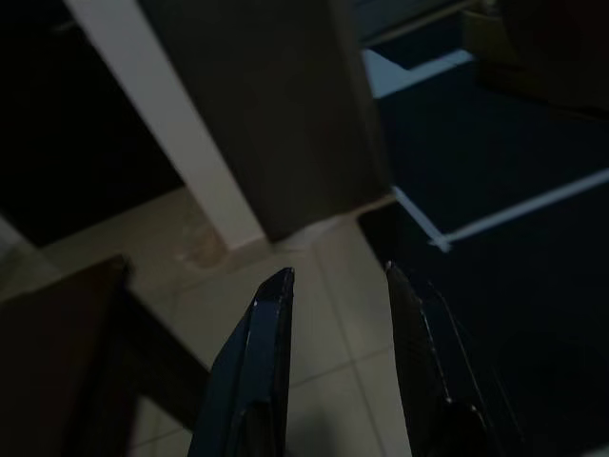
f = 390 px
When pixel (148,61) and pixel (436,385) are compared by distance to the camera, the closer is pixel (436,385).
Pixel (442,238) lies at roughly one hundred ten centimetres from the camera.
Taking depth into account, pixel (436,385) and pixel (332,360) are ninety-one centimetres apart.
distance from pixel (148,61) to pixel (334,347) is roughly eighty-seven centimetres
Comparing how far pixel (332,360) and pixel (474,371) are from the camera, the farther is pixel (332,360).
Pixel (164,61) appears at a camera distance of one hundred one centimetres.
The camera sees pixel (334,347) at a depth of ninety-six centimetres.
